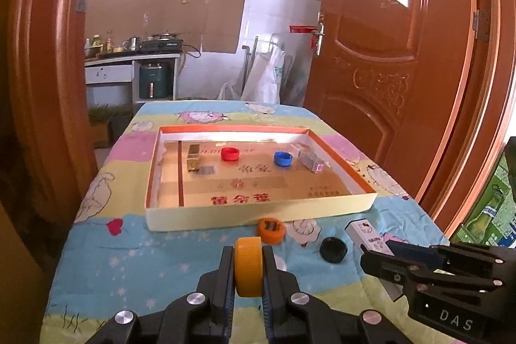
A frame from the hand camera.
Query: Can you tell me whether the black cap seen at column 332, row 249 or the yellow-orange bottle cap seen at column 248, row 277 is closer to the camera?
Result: yellow-orange bottle cap
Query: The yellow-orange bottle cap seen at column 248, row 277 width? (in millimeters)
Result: 12
